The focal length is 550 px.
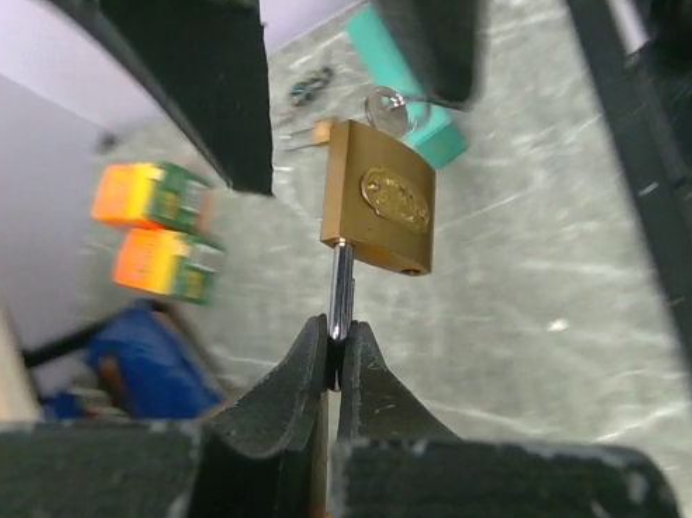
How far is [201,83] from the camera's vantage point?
178mm

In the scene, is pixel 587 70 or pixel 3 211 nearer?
pixel 587 70

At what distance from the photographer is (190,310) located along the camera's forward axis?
64.9cm

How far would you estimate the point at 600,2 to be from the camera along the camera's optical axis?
47.6 centimetres

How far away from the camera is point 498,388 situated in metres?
0.424

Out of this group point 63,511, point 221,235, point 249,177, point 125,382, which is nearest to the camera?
point 63,511

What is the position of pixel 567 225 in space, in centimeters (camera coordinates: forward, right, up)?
(43.1, 17.7, 2.7)

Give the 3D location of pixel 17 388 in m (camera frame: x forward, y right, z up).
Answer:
(0.392, -0.232, -0.091)

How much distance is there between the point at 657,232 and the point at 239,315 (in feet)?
1.348

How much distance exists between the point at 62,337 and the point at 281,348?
0.260 meters

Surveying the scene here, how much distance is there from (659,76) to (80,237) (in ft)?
2.506

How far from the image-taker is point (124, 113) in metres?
0.860

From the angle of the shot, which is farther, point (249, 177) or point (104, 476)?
point (249, 177)

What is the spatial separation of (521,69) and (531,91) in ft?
0.089

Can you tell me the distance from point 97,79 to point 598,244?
27.79 inches

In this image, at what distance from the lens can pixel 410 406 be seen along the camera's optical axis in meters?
0.087

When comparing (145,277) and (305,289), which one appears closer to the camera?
(305,289)

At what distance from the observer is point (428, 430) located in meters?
0.076

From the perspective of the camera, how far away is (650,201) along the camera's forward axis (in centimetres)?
40.6

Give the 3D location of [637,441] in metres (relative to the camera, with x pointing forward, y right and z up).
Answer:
(0.361, 0.198, -0.124)

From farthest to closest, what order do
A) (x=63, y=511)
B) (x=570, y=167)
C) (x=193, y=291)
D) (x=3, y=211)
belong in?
(x=3, y=211) > (x=193, y=291) > (x=570, y=167) > (x=63, y=511)

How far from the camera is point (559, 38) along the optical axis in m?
0.484

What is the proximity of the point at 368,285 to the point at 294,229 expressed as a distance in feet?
0.399
